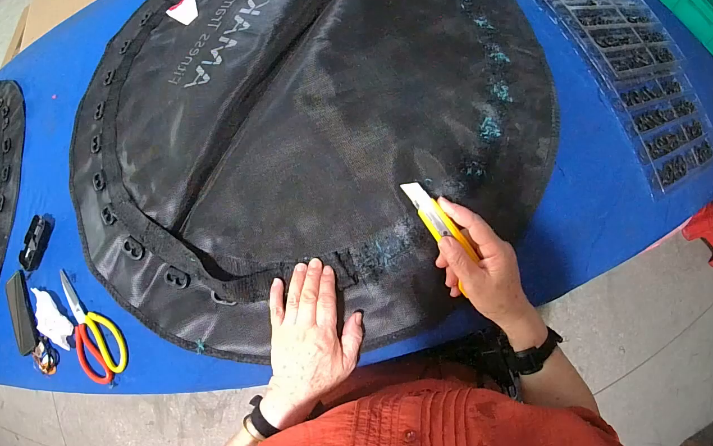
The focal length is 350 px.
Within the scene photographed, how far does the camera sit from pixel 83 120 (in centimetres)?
50.4

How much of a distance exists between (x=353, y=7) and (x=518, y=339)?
22.67 inches

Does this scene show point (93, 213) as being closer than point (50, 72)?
Yes

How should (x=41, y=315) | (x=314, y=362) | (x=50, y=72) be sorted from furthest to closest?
(x=50, y=72) > (x=41, y=315) > (x=314, y=362)

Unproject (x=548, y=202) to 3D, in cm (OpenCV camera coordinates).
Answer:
(27.2, -2.4, 43.2)

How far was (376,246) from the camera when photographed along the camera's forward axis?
17.13 inches

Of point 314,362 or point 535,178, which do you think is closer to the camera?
point 314,362

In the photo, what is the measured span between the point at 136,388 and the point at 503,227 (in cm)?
56.9

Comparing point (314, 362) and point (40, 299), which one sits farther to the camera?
point (40, 299)

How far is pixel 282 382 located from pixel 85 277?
36.4 cm

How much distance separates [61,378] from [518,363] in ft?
2.316

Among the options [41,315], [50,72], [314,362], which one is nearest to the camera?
[314,362]

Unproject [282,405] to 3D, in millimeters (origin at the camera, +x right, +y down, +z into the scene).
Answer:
(-81, 217, 359)

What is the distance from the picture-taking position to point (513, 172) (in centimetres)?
44.5

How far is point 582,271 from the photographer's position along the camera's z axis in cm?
41.7

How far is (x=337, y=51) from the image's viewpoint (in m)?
0.511

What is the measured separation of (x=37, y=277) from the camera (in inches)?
16.76

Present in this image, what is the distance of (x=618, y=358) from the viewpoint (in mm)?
1011

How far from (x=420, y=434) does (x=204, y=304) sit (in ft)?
1.041

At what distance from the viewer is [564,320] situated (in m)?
1.072

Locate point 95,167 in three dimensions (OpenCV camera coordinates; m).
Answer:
(-0.453, -0.091, 0.472)

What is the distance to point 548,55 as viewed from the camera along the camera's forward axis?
19.54 inches

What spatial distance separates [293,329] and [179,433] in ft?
3.648
